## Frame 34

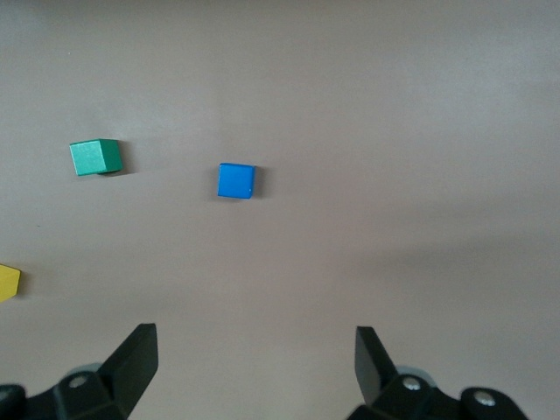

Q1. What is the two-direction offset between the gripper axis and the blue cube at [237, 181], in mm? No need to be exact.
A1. left 53 / up 64

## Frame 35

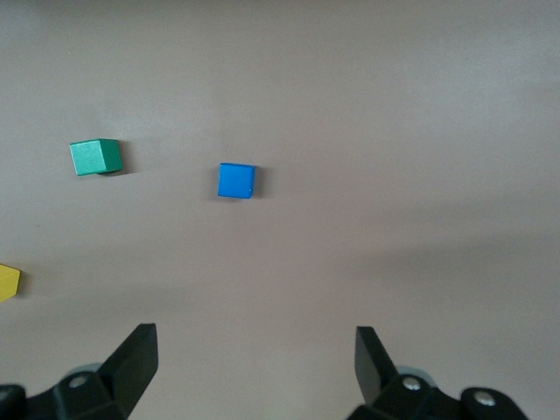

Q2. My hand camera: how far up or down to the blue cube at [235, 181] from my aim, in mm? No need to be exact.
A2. up 64

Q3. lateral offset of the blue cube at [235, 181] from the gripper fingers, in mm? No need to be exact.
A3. left 56

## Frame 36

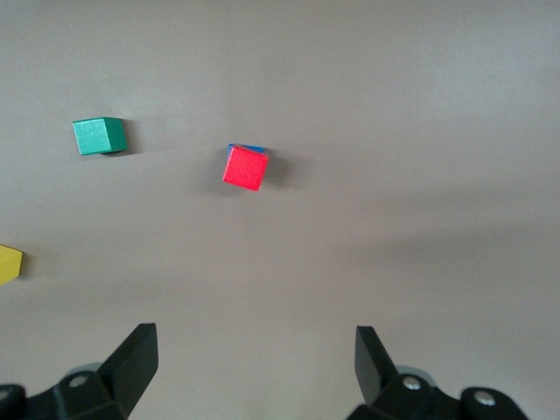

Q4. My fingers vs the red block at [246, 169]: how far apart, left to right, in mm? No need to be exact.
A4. left 33

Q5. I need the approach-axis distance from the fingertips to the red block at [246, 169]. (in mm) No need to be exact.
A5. 291

